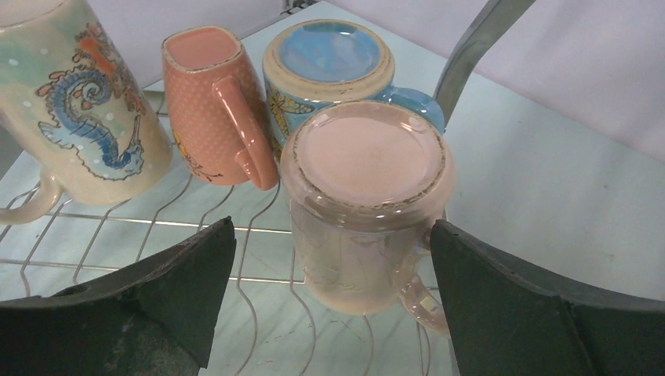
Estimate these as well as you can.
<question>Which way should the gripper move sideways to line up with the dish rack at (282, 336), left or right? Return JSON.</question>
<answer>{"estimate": "left"}</answer>
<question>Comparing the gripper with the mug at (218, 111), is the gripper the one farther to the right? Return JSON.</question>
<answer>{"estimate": true}</answer>
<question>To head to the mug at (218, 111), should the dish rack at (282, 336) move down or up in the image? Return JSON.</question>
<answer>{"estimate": "up"}</answer>
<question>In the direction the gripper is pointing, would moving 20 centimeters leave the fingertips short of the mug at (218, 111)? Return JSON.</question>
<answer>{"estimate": false}</answer>
